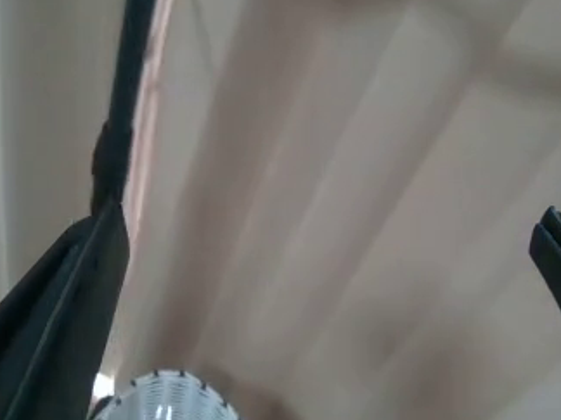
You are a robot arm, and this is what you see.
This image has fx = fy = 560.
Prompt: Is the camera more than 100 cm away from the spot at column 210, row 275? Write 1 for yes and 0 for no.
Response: 0

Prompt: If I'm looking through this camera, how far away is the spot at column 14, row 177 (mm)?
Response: Depth: 794 mm.

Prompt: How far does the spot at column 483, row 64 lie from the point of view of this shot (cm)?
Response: The spot at column 483, row 64 sits about 55.2 cm away.

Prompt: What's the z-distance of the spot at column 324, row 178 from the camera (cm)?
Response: 68.0 cm.

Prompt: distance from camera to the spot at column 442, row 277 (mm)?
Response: The depth is 753 mm.

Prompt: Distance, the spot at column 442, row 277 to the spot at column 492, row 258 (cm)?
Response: approx 7.2 cm

